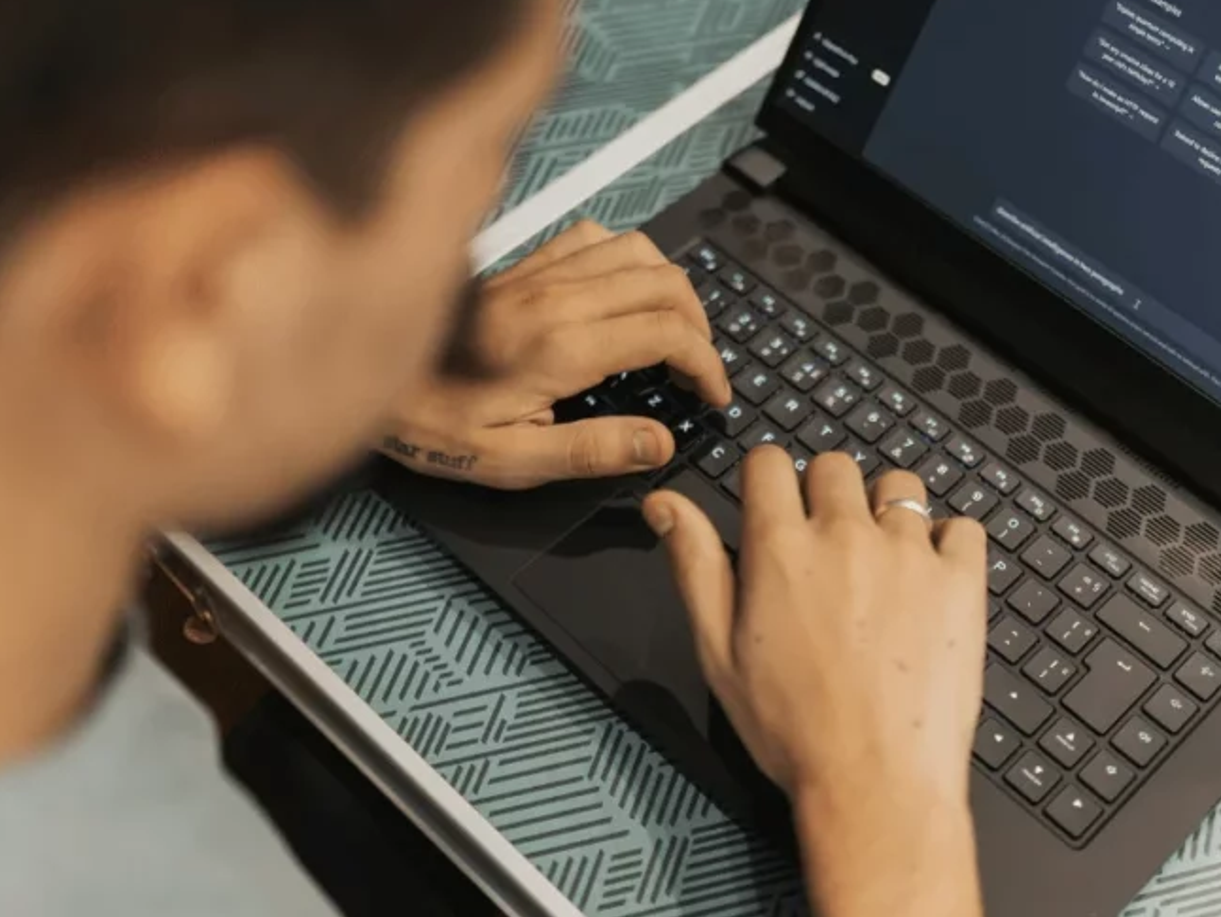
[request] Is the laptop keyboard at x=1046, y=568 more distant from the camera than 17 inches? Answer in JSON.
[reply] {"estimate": true}
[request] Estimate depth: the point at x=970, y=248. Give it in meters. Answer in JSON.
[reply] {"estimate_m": 0.992}
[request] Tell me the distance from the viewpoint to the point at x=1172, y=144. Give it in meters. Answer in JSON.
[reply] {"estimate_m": 0.923}
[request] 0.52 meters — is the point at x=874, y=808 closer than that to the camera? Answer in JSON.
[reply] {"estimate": false}
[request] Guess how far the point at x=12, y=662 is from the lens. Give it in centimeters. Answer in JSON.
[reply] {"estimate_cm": 67.3}
